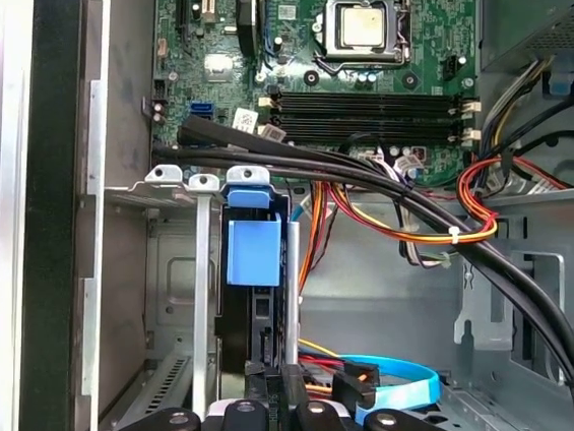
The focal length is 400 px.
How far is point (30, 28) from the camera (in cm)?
14.9
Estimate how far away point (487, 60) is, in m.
0.302
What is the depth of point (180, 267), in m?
0.314
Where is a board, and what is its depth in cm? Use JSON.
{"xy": [442, 20], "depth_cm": 30.3}
